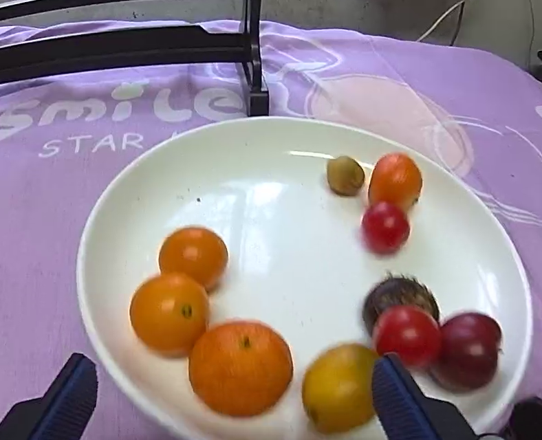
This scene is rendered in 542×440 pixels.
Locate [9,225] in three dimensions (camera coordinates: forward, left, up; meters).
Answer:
(0.247, 0.176, -0.001)

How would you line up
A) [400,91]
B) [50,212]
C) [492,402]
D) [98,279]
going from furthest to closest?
[400,91] → [50,212] → [98,279] → [492,402]

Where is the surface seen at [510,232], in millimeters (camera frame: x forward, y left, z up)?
(290, -185, -7)

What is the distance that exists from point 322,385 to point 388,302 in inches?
2.58

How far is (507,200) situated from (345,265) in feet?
0.564

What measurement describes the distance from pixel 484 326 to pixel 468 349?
0.014 metres

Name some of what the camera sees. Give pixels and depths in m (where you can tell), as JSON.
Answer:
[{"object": "white round ceramic plate", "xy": [261, 212], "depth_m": 0.277}, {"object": "red cherry tomato", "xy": [406, 335], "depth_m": 0.172}, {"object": "yellow-orange round fruit", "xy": [336, 387], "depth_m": 0.157}, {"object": "brown hairy fruit", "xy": [398, 298]}]

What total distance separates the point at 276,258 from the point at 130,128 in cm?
17.1

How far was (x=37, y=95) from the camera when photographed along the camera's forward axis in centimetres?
36.9

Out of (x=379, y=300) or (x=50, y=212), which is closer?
(x=379, y=300)

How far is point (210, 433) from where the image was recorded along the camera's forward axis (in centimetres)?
15.1

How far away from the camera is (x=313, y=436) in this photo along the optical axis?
0.167 metres

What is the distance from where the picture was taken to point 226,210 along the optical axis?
276mm

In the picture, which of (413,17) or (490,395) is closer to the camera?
(490,395)

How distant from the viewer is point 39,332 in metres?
0.198

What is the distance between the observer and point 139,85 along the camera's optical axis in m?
0.391

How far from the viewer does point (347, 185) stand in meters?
0.287

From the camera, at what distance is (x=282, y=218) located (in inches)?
10.85
